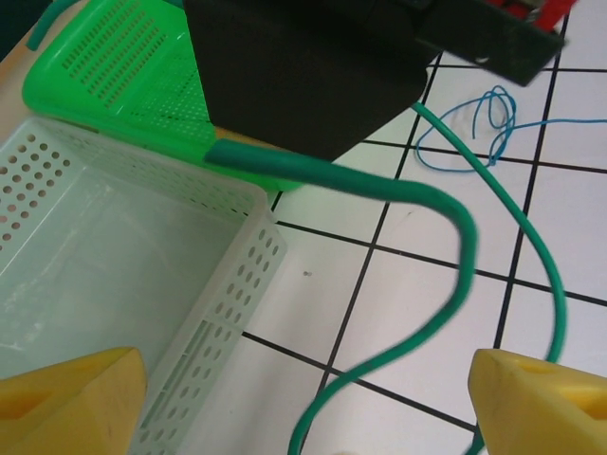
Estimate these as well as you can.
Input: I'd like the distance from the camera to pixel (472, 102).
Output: 33.2 cm
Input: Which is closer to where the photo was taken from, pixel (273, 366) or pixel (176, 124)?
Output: pixel (273, 366)
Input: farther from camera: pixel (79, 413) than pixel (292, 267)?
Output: no
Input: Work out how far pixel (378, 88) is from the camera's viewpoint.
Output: 8.8 cm
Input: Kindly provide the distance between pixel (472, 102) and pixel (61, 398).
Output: 35.9 cm
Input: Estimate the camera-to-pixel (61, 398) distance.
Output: 6.8 cm
